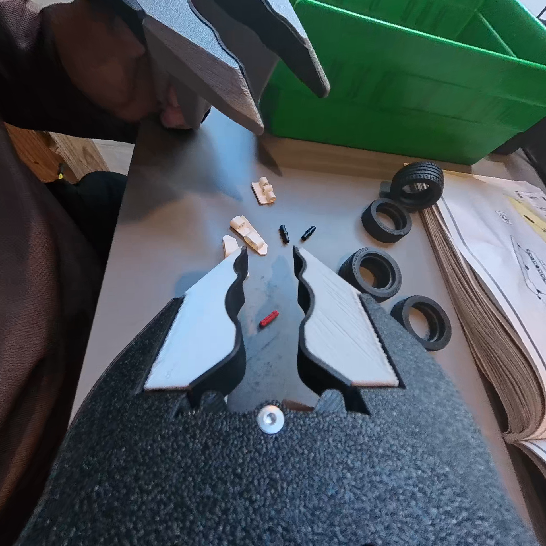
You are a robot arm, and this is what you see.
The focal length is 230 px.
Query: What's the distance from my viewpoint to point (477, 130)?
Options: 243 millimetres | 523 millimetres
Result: 243 millimetres
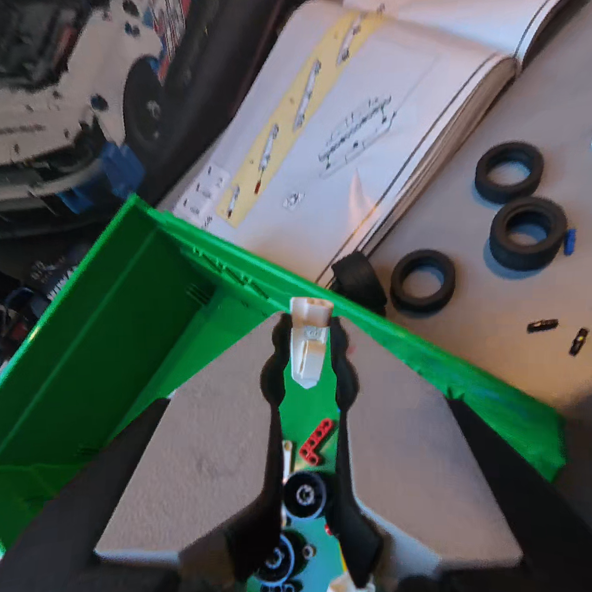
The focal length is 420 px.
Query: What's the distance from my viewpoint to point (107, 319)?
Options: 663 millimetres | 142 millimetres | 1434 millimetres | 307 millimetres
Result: 307 millimetres
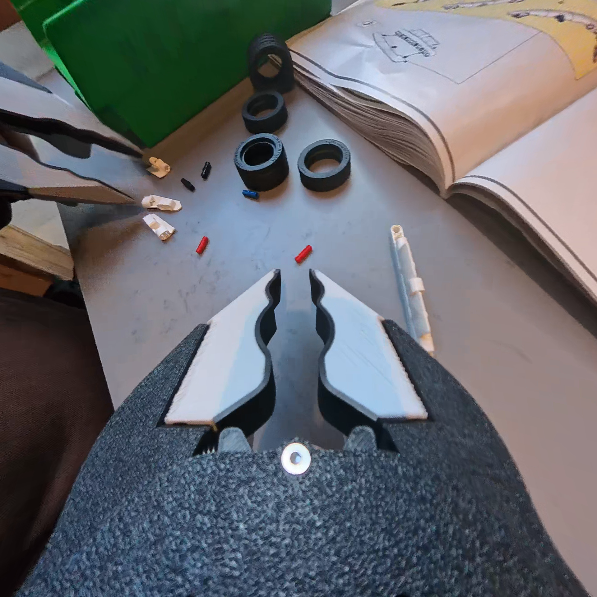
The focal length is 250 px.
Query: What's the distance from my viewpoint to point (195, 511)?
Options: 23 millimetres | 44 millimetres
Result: 44 millimetres
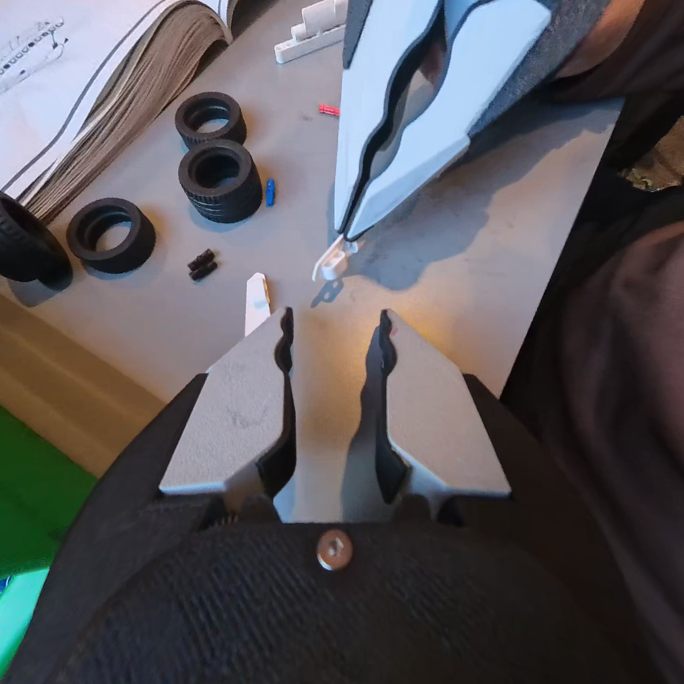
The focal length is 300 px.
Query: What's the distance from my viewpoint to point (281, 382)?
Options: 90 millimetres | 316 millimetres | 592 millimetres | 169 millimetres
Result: 90 millimetres
